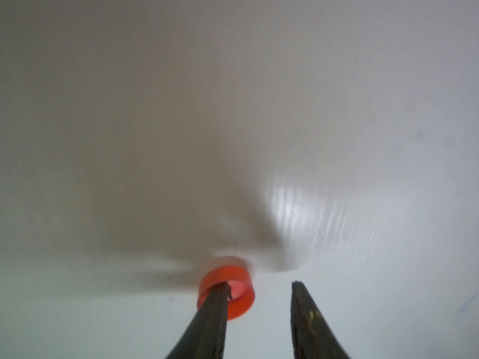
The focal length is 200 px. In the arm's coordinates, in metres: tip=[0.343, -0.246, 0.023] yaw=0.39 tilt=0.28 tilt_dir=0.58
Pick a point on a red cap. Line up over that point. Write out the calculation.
Red cap: pixel (241, 305)
Where the gripper would land: (257, 285)
Gap right in the picture ≈ -0.008 m
Gap up in the picture ≈ -0.010 m
Picture right, in the arm's axes = (cos(yaw), sin(yaw)) = (cos(0.39), sin(0.39)) = (0.925, 0.380)
Picture up, in the arm's axes = (-sin(yaw), cos(yaw)) = (-0.380, 0.925)
Move = gap right × picture right + gap up × picture up = -0.008 × (0.925, 0.380) + (-0.010) × (-0.380, 0.925) = (-0.004, -0.012) m
New position = tip + move = (0.343, -0.246) + (-0.004, -0.012) = (0.339, -0.258) m
Distance to move = √((-0.004)² + (-0.012)²) = 0.013 m
Already lined up (within 0.02 m)? 0.013 < 0.02, so yes
